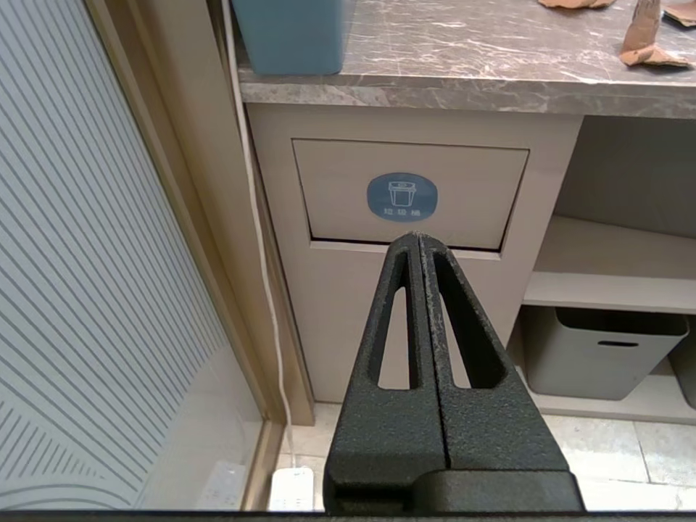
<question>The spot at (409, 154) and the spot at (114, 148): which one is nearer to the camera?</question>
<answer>The spot at (114, 148).</answer>
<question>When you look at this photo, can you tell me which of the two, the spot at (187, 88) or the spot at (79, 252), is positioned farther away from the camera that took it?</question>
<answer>The spot at (187, 88).</answer>
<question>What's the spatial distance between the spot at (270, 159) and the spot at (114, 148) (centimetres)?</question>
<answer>Around 21.0 cm.</answer>
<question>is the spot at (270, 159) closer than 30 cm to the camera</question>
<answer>No.</answer>
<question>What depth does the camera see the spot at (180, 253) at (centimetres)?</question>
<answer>Around 62.5 cm.</answer>
